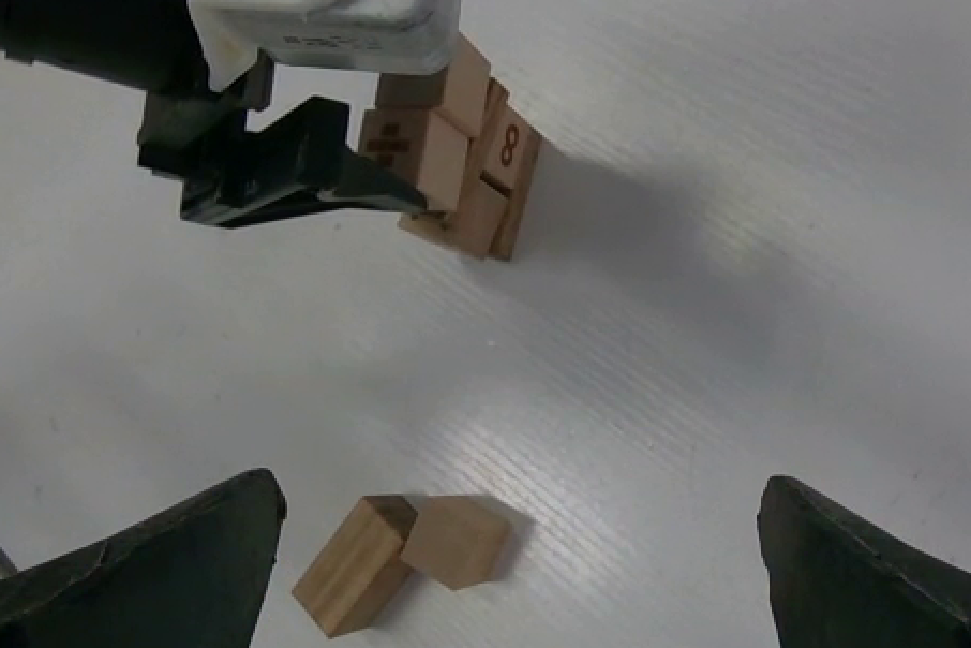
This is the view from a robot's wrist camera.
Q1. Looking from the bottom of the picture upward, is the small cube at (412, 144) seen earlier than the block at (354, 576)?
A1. No.

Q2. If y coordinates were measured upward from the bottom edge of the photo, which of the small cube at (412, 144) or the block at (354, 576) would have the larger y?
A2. The small cube.

